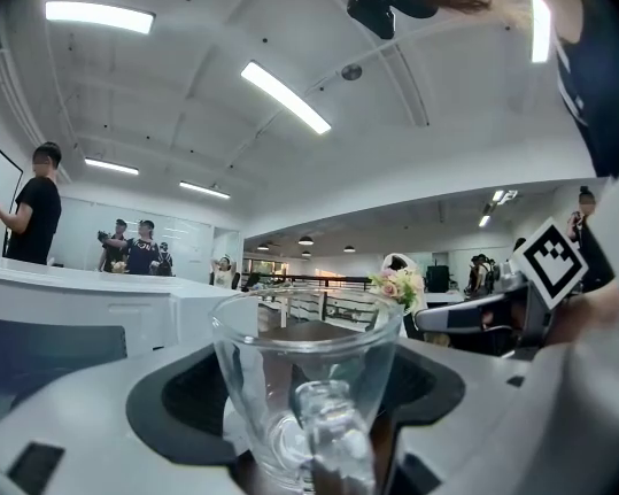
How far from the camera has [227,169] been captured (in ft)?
14.742

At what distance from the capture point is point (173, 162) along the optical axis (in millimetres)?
3657

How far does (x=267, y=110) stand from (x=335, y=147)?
1685mm

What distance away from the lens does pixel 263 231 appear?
528.4 cm

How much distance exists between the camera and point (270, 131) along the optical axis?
10.629 ft

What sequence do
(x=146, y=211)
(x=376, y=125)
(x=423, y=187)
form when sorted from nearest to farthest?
1. (x=423, y=187)
2. (x=376, y=125)
3. (x=146, y=211)

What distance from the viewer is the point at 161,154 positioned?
124.65 inches

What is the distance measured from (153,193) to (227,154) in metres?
2.421

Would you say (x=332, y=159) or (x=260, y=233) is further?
(x=260, y=233)

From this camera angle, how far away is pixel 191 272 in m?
4.390

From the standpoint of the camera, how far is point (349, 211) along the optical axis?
331.5cm

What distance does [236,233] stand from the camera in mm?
5822

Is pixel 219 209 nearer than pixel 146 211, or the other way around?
pixel 146 211

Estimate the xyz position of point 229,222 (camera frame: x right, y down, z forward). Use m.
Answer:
(-2.725, -0.874, 5.546)

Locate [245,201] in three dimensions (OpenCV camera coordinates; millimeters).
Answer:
(-2346, -1699, 6034)

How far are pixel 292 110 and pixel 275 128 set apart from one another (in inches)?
67.09

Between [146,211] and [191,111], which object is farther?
[146,211]

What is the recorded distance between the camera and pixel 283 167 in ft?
14.995

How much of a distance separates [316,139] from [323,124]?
1699 mm

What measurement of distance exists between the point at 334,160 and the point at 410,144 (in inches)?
63.73

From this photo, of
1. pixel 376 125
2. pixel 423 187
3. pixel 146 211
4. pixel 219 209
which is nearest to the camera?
pixel 423 187

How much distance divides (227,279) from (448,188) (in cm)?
392.3

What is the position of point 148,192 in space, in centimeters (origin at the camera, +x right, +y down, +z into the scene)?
(-440.6, -156.5, 362.8)
